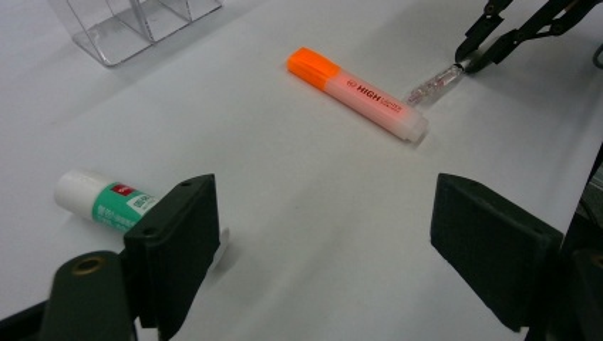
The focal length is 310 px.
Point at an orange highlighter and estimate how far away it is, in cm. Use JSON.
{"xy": [310, 67], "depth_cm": 24.7}
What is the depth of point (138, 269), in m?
0.07
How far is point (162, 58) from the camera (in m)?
0.26
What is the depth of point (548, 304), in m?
0.07
